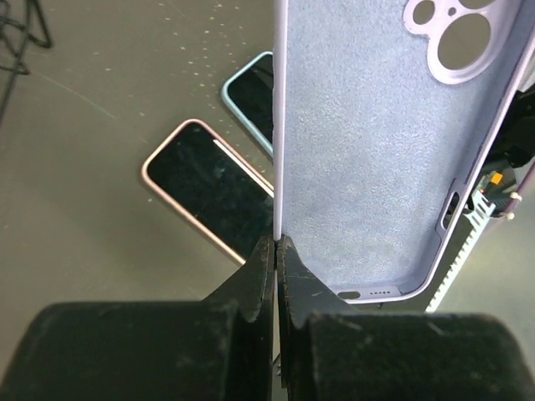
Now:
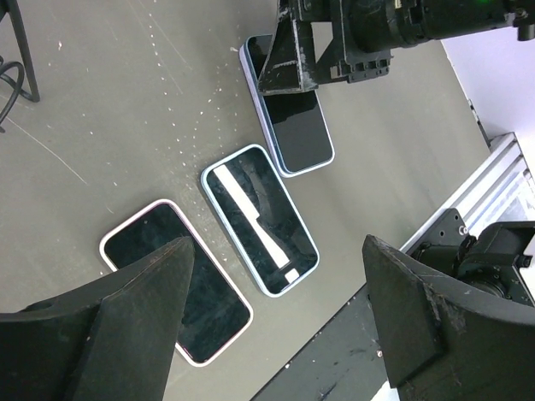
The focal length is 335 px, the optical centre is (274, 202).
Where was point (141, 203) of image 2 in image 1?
[171, 129]
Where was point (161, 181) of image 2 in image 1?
[184, 105]
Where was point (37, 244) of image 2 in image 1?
[86, 181]
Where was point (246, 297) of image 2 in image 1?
hidden
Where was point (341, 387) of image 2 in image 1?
hidden
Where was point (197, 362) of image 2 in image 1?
hidden
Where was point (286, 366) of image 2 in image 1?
hidden
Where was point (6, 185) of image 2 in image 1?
[45, 130]
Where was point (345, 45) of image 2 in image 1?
out of view
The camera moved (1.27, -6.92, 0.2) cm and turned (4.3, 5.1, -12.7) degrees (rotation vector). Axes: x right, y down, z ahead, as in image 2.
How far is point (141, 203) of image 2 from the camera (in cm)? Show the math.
Match in image 1: (171, 129)
Lens distortion: small
Without the rotation = (171, 129) rotated by (-4.3, -5.1, 12.7) degrees = (156, 129)
Shift in y = 129 - 203 = -74 px
Pixels from centre = 129 - 202 = -73 px
Depth = (focal length * move down - pixels from centre * move ahead) / shift = (335 * (-6.92) - (-73) * 0.2) / (-74) = (-2318.2 - (-14.6)) / (-74) = -2303.6 / (-74) = 31.1 cm
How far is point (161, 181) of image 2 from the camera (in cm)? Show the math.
Match in image 1: (184, 105)
Lens distortion: small
Without the rotation = (184, 105) rotated by (-4.3, -5.1, 12.7) degrees = (175, 109)
Shift in y = 109 - 181 = -72 px
Pixels from centre = 109 - 202 = -93 px
Depth = (focal length * move down - pixels from centre * move ahead) / shift = (335 * (-6.92) - (-93) * 0.2) / (-72) = (-2318.2 - (-18.6)) / (-72) = -2299.6 / (-72) = 31.9 cm
